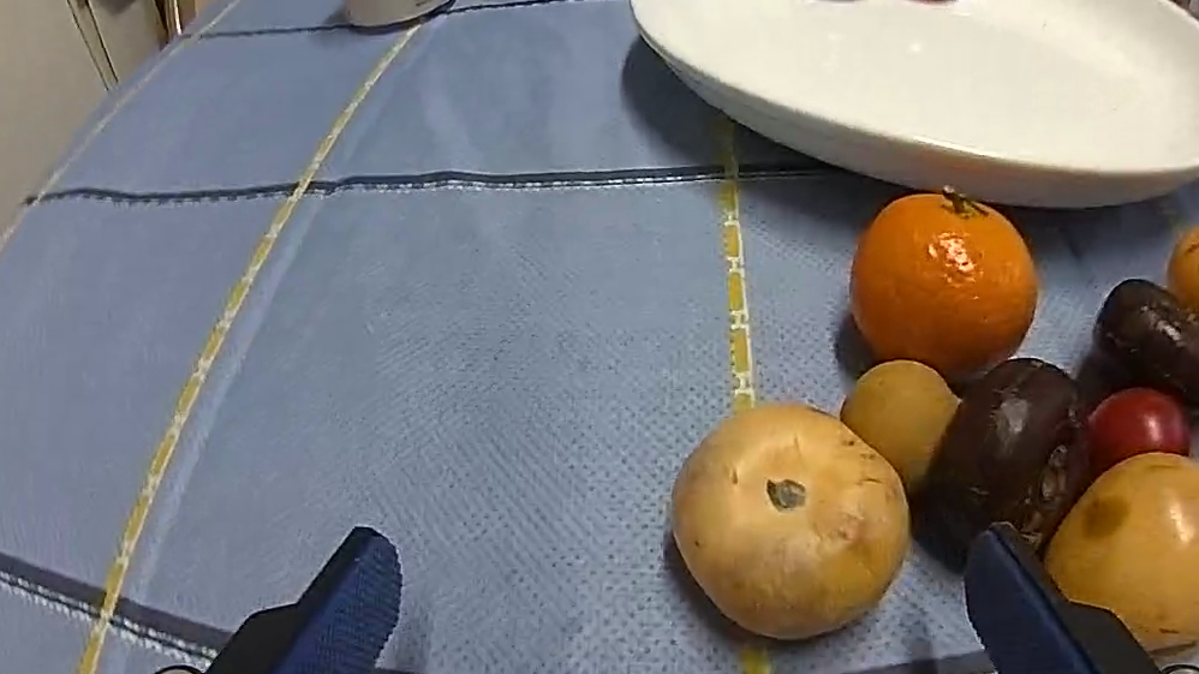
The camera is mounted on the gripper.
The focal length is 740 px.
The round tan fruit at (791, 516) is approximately 43 mm in width.
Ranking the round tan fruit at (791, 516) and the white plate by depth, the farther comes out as the white plate.
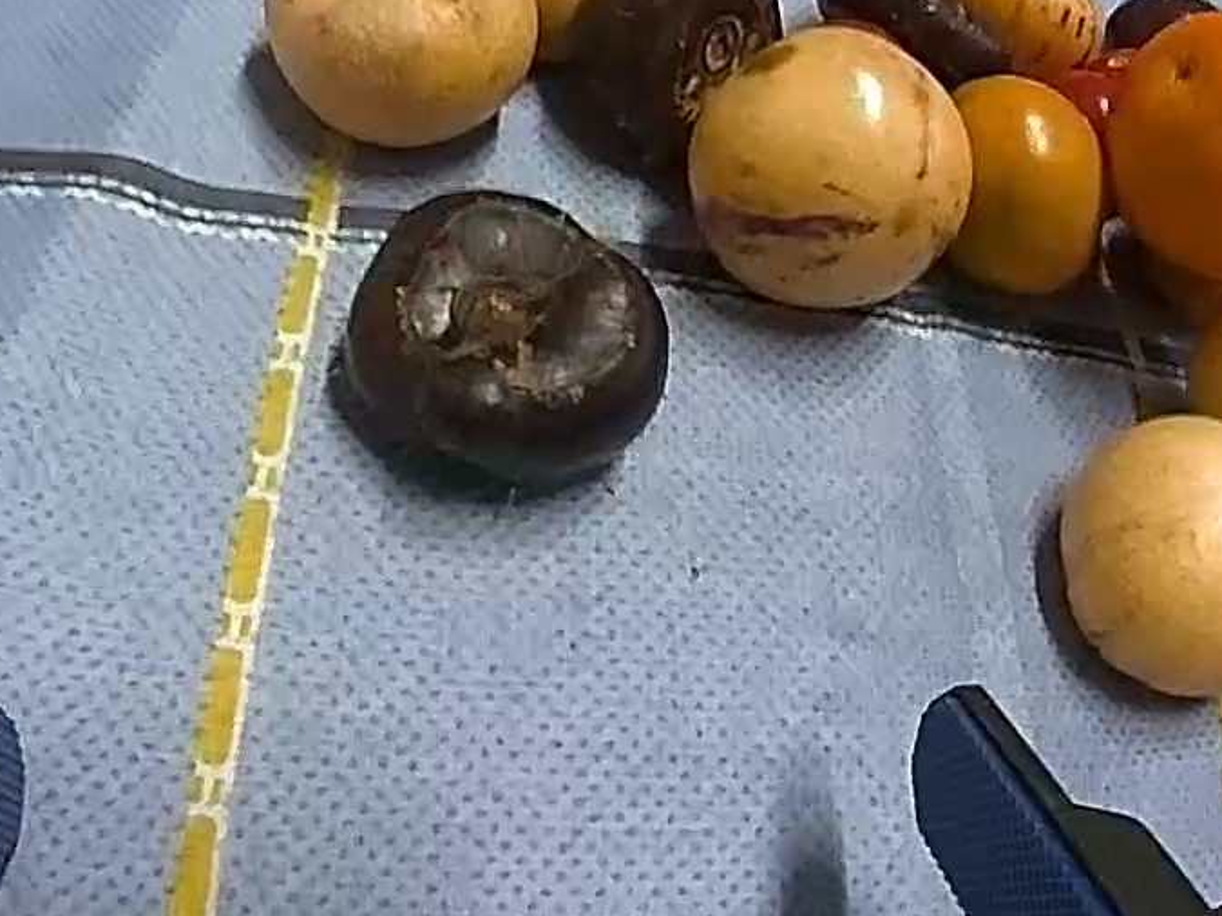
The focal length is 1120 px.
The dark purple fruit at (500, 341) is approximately 41 mm in width.
